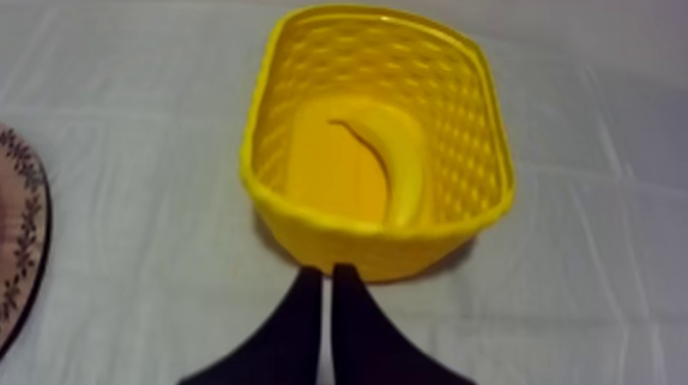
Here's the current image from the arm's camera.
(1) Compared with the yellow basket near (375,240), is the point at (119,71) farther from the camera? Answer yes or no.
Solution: Yes.
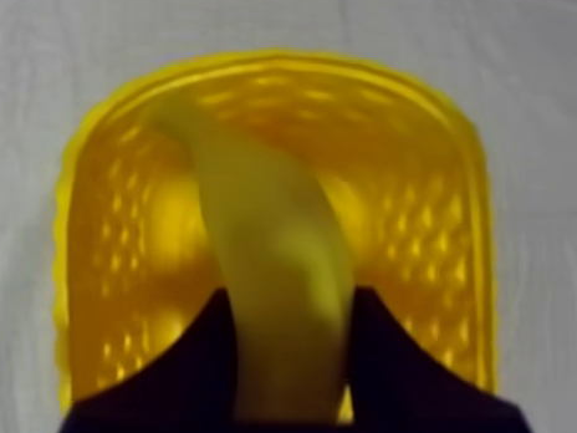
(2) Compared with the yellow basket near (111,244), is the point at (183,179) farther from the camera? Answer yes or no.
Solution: Yes.
